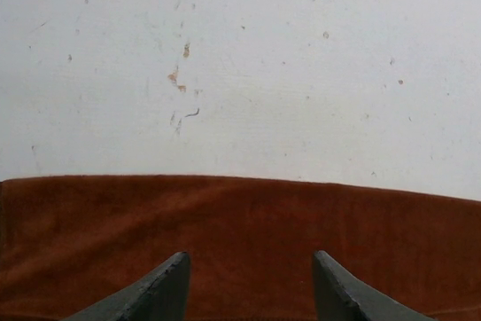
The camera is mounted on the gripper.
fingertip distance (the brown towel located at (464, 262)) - 0.35 meters
